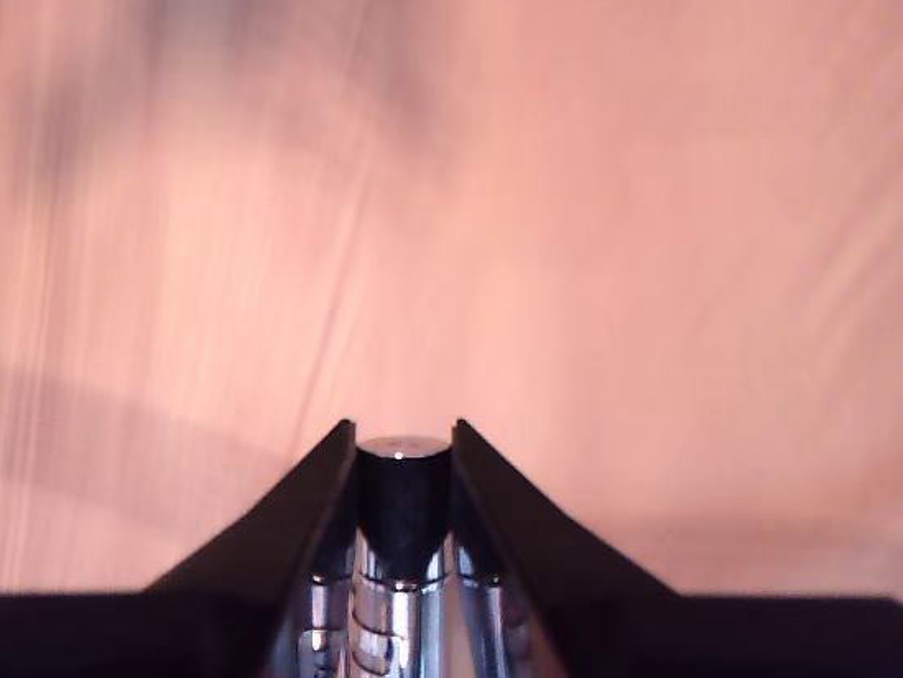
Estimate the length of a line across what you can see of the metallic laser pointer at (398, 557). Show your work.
Physical span ≈ 1.4 cm
Opposite edges: (356, 557), (446, 557)
Apparent span = 446 - 356 = 90 px
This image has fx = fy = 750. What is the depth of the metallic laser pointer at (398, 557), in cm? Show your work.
Distance = focal length * physical span / apparent span = 750 * 1.4 / 90 = 11.7 cm
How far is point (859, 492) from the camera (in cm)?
23.2
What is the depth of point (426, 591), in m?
0.114
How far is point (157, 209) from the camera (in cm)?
24.2
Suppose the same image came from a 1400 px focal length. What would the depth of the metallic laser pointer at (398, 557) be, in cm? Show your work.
Distance = focal length * physical span / apparent span = 1400 * 1.4 / 90 = 21.8 cm
